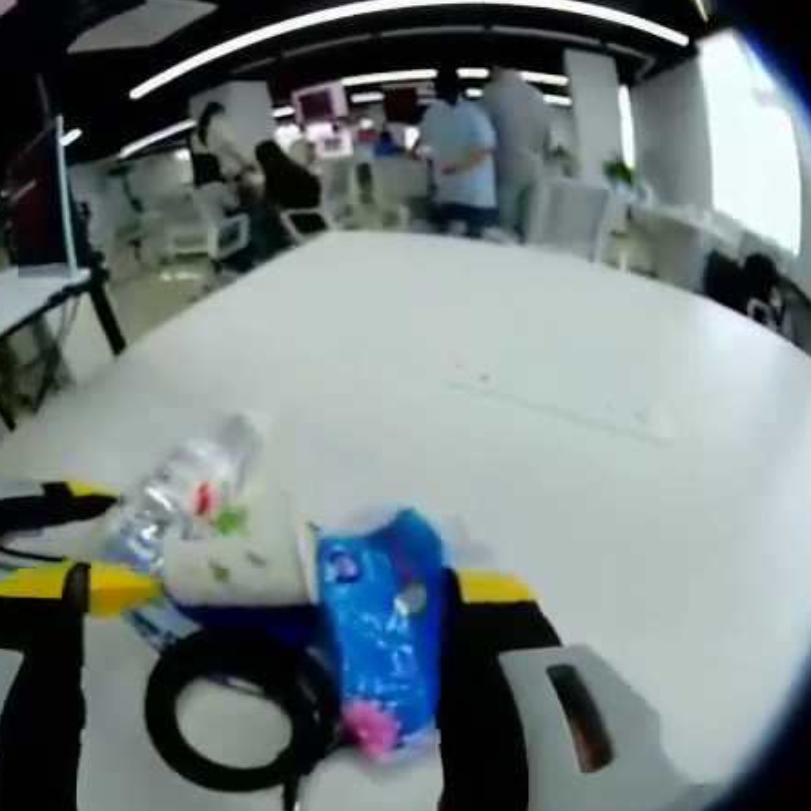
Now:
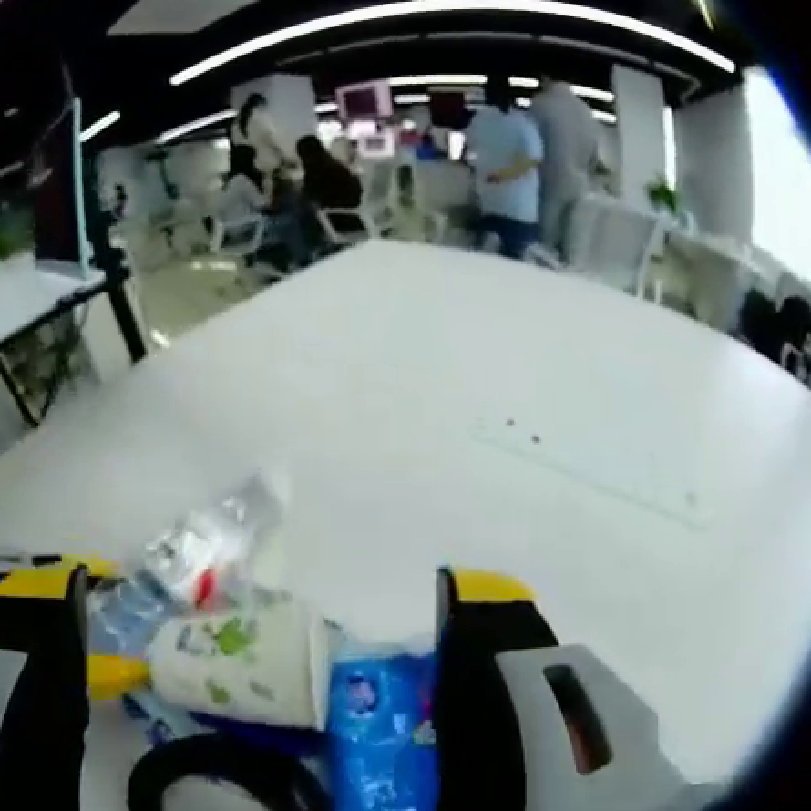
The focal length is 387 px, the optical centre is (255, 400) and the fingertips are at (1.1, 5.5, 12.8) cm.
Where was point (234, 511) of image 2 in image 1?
[222, 442]
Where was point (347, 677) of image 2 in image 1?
[331, 551]
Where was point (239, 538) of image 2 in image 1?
[228, 463]
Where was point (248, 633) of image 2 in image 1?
[242, 513]
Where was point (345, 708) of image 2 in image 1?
[332, 578]
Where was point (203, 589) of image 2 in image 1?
[201, 502]
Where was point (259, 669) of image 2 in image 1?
[254, 543]
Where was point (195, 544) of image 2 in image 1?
[190, 465]
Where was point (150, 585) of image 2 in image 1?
[150, 517]
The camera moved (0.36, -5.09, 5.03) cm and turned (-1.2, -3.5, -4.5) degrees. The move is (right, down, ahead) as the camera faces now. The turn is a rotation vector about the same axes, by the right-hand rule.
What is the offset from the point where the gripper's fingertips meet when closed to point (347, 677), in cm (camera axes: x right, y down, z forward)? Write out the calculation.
Match in image 1: (331, 551)
Lens distortion: too large to triangulate
Depth ≈ 14.9 cm
Right of the camera ≈ 4.4 cm
Down from the camera ≈ 13.5 cm
Offset = (right, down, depth) - fingertips = (4.4, 13.5, 14.9) - (1.1, 5.5, 12.8) = (3.3, 8.0, 2.1) cm
Between the fingers? no
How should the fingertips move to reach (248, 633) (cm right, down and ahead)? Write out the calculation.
Match in image 1: (242, 513)
Lens distortion: too large to triangulate
Depth ≈ 15.7 cm
Right of the camera ≈ -0.3 cm
Down from the camera ≈ 10.9 cm
Offset = (right, down, depth) - fingertips = (-0.3, 10.9, 15.7) - (1.1, 5.5, 12.8) = (-1.4, 5.4, 2.9) cm
Between the fingers? no
